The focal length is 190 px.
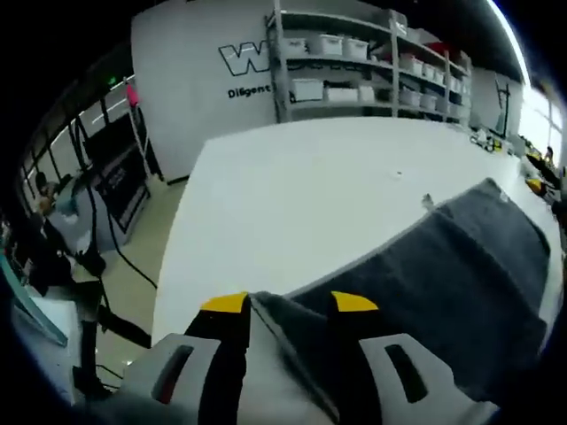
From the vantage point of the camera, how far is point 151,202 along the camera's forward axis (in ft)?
6.19

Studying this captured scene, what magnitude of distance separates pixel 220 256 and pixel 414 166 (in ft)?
1.56

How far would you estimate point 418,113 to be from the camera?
2.50 metres

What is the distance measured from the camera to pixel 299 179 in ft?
1.23

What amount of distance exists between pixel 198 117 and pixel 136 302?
209.0 centimetres

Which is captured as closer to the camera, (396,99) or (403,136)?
(403,136)

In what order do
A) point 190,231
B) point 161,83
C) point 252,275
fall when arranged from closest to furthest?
point 252,275 < point 190,231 < point 161,83

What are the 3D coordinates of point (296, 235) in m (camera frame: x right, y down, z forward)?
(0.013, 0.032, 0.259)

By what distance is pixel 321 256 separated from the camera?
0.23 meters

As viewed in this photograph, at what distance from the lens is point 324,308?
0.17 meters

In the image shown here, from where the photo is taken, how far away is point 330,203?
1.006ft

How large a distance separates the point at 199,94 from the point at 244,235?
231.3 centimetres

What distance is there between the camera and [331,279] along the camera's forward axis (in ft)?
0.65

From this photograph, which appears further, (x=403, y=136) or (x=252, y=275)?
(x=403, y=136)

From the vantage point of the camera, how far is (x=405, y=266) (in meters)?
0.19

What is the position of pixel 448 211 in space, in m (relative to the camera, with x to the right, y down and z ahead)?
(0.300, -0.001, 0.253)

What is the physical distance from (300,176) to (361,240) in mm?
198

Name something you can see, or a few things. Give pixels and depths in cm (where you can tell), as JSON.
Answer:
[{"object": "dark grey towel", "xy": [443, 283]}, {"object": "white table", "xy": [292, 195], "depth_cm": 33.5}]
